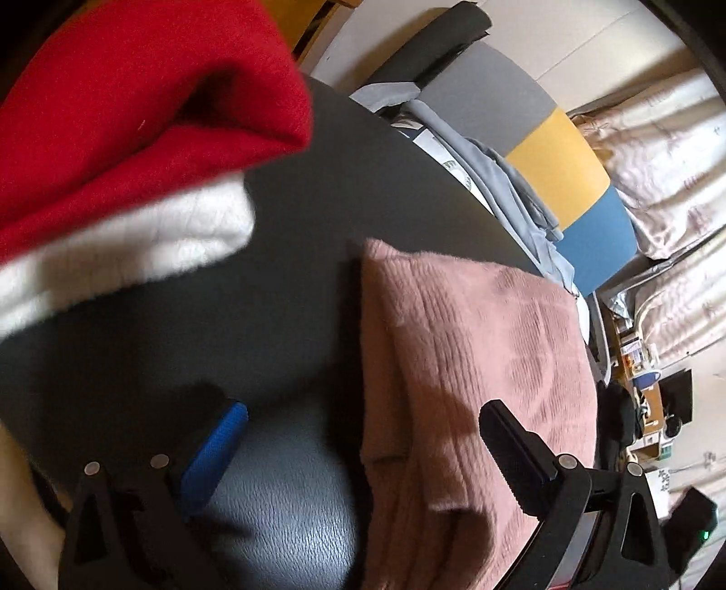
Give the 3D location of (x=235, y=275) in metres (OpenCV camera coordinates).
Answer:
(-0.079, -0.026, 0.161)

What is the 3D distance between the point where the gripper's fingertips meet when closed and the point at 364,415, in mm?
45

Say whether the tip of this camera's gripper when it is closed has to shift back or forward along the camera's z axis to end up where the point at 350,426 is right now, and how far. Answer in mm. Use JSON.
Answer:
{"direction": "forward", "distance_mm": 30}

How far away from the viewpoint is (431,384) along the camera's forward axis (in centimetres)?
13.3

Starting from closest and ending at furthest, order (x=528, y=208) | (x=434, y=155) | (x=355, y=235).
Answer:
1. (x=355, y=235)
2. (x=434, y=155)
3. (x=528, y=208)

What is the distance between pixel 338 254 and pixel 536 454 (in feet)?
0.608

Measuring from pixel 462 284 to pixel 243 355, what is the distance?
5.76 inches

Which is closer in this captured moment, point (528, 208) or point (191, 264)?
point (191, 264)

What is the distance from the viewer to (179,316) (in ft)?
0.432

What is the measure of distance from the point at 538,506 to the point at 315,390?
0.131 m

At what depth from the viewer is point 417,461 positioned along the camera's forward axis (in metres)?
0.126

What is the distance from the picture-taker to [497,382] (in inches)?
5.93

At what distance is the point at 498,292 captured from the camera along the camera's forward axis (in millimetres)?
212

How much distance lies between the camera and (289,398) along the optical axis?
5.86 inches

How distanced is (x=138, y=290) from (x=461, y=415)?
0.612 ft

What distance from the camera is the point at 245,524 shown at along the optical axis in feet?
0.341

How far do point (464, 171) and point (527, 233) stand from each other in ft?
0.906

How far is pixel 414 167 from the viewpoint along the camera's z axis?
353 millimetres

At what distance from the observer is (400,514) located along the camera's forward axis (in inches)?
4.77

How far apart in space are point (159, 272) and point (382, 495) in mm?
174

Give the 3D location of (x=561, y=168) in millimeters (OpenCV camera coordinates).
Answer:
(736, -548, 721)

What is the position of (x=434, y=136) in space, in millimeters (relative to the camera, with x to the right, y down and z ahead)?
(216, -530, 675)

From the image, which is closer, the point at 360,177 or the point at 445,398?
the point at 445,398

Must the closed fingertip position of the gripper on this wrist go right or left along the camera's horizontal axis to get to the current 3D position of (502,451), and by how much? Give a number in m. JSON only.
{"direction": "right", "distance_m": 0.053}

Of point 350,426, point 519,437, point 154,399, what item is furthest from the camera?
point 350,426

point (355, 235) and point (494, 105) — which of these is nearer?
point (355, 235)

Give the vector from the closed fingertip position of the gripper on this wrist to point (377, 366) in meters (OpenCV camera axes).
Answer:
(0.009, -0.006, 0.029)
